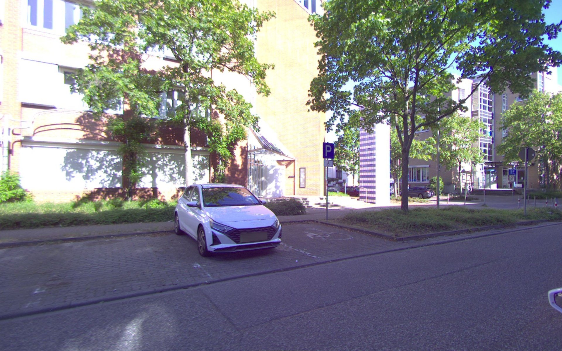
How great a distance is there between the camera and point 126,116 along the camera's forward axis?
1498cm

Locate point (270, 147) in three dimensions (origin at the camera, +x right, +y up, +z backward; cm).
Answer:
(-77, 179, -1789)

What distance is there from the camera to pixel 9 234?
285 inches

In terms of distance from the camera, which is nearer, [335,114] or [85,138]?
[335,114]

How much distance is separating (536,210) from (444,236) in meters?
8.86

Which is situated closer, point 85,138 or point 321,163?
point 85,138

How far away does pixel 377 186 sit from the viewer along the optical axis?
2278 centimetres

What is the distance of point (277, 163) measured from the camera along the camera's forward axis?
22.0m

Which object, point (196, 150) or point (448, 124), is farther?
point (448, 124)

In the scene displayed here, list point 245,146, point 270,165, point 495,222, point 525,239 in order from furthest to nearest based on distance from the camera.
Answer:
point 270,165, point 245,146, point 495,222, point 525,239

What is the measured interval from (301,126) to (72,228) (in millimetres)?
18831

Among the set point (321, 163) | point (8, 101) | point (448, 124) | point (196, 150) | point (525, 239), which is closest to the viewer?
point (525, 239)

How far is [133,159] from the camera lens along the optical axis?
14477mm

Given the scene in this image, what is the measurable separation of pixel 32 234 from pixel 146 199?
7.06 meters

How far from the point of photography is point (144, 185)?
15.6 metres

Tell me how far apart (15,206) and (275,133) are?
17595 mm

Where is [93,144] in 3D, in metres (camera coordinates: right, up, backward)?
(-9.49, 1.60, -14.39)

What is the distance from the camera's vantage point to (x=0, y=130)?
1210 centimetres

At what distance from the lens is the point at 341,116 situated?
464 inches

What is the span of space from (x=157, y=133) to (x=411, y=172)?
136ft

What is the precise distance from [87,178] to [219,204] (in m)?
11.6

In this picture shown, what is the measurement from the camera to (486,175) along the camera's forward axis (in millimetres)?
43708

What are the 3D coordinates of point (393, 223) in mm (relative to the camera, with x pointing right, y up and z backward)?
(3495, -1402, -9158)
